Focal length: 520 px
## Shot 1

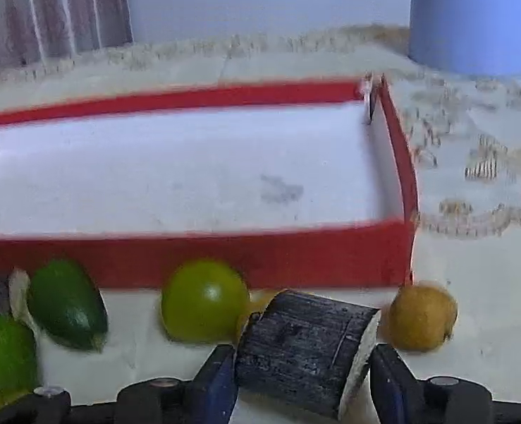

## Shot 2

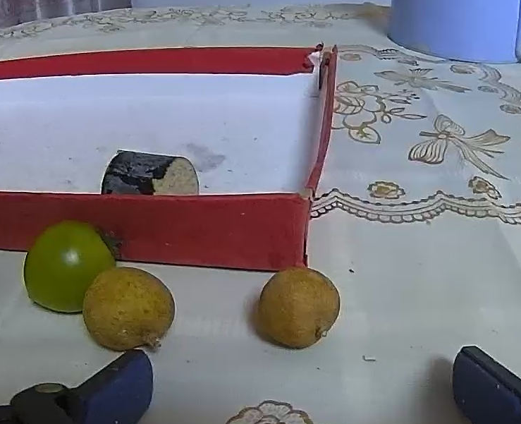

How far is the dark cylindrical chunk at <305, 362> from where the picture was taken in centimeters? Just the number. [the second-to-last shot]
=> 12.6
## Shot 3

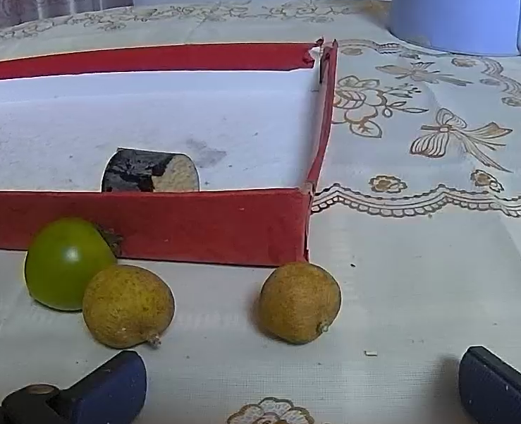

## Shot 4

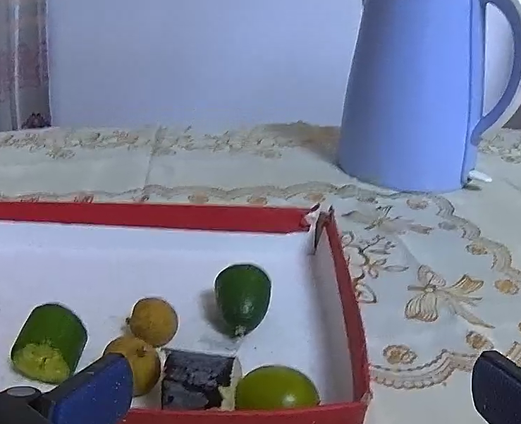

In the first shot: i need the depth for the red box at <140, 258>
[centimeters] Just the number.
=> 22.0
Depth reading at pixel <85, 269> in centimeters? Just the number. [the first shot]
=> 22.8
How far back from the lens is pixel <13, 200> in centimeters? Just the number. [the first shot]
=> 32.5
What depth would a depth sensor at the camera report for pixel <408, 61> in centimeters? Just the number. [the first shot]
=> 53.5
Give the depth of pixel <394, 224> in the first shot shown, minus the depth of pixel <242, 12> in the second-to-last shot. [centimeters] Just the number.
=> -39.3
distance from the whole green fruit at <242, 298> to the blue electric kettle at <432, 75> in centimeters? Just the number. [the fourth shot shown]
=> 32.1
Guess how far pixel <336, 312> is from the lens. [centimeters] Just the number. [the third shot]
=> 16.5
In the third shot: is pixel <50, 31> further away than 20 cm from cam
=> Yes
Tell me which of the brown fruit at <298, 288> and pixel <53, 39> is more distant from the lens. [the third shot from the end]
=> pixel <53, 39>
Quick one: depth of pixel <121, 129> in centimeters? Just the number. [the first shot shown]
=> 39.2
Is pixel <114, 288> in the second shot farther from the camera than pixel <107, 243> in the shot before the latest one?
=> No
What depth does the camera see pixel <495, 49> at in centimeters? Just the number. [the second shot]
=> 44.7
